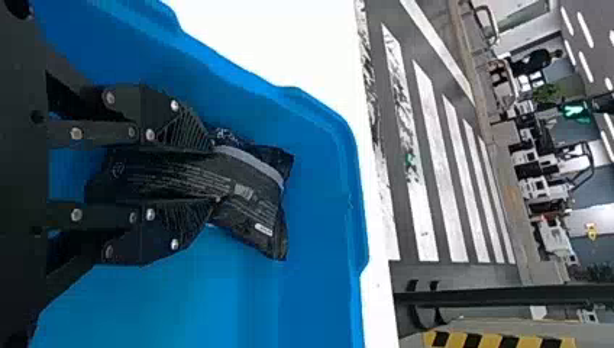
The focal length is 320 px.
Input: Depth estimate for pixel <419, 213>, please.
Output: 2.37 m
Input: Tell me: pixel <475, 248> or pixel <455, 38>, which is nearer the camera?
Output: pixel <475, 248>
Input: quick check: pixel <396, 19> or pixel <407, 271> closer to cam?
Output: pixel <407, 271>
